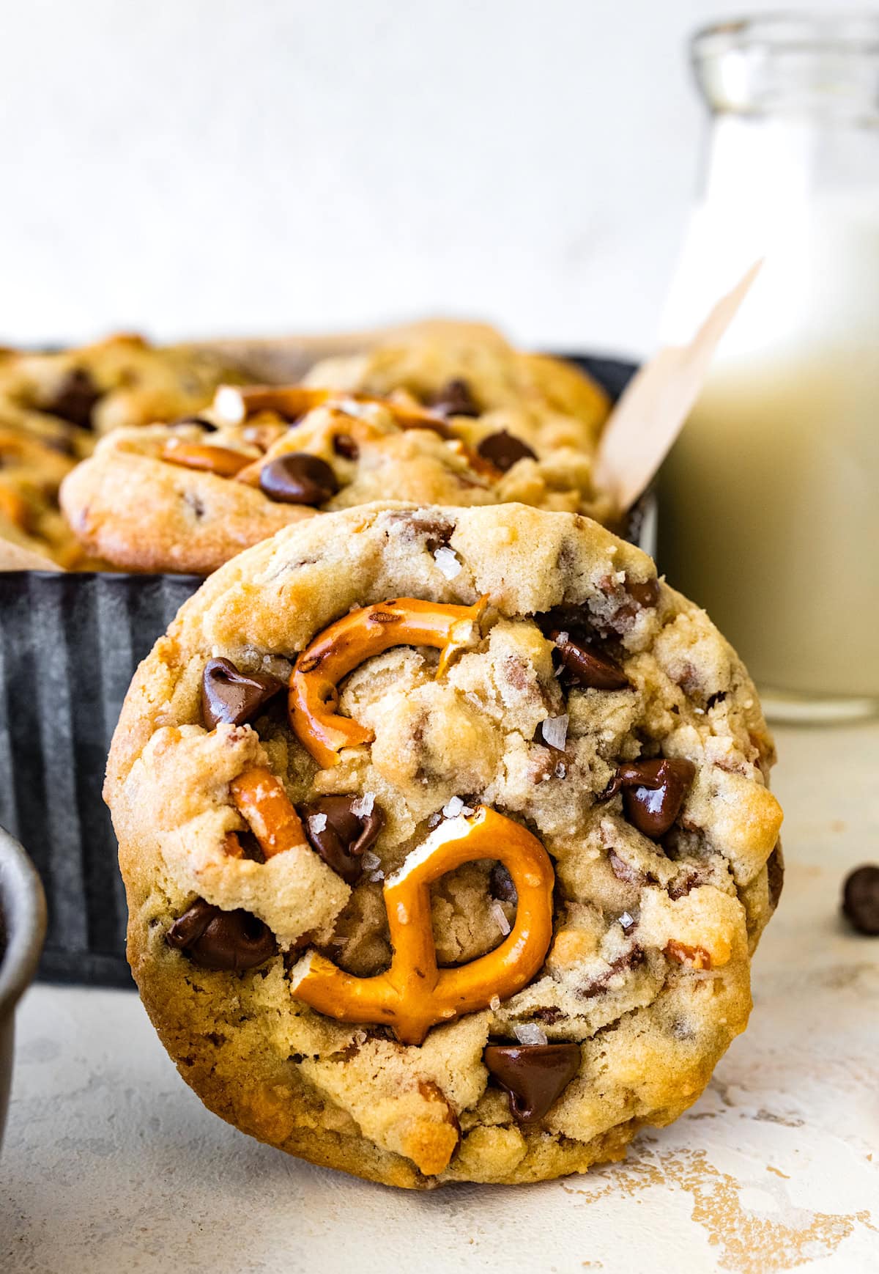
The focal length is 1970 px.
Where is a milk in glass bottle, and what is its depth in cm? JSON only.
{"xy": [782, 364], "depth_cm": 38.1}
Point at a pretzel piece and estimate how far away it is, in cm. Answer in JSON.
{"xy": [415, 943], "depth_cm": 25.0}
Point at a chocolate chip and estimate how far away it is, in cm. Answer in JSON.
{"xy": [222, 938], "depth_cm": 24.8}
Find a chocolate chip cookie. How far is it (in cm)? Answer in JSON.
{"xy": [442, 845], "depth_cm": 25.2}
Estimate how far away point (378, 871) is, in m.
0.26
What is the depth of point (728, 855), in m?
0.26
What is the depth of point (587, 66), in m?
0.52
